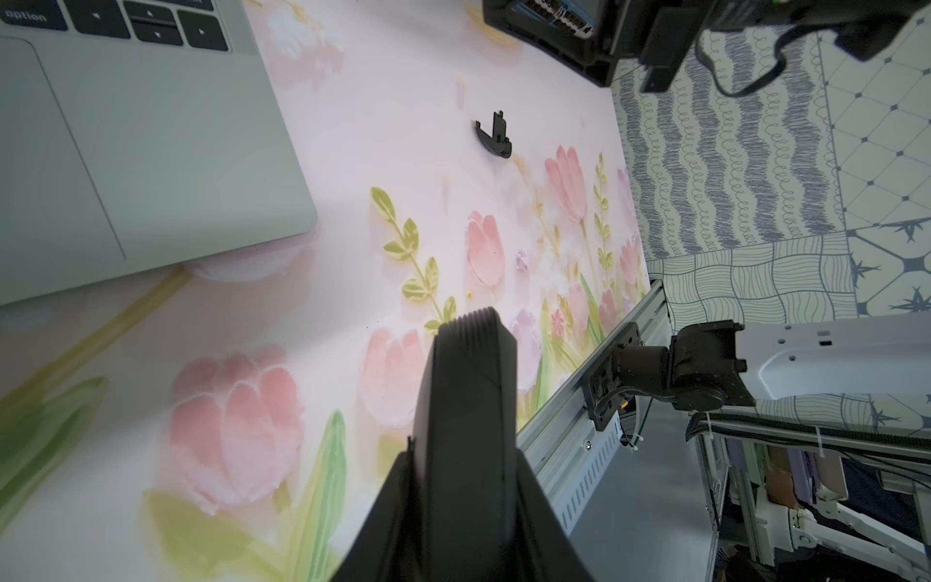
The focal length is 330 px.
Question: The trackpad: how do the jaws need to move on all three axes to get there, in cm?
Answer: left 15.2; up 4.1; forward 5.7

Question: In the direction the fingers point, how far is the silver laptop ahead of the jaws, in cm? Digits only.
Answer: 8.9

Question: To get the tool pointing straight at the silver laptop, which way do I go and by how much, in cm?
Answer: left 13.8; up 6.4

